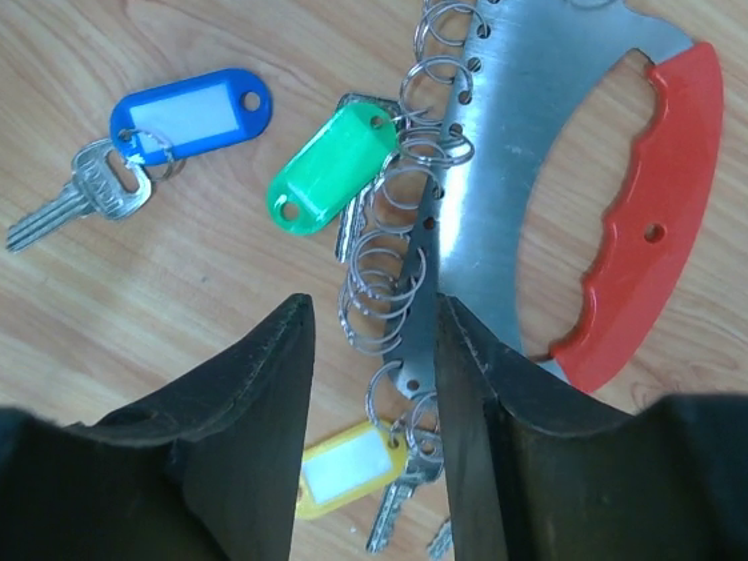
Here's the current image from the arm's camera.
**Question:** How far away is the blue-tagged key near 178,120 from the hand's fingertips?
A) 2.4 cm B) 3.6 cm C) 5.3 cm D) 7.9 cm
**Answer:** D

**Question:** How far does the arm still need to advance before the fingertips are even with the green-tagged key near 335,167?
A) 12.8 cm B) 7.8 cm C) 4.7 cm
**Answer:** C

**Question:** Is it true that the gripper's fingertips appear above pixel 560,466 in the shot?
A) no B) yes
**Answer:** B

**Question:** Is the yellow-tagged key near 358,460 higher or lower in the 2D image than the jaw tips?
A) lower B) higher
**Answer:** A

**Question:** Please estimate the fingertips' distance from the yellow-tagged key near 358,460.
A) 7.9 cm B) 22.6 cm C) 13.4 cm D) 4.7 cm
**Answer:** A

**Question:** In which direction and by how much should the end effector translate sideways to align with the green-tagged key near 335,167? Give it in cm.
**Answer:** 0.6 cm left

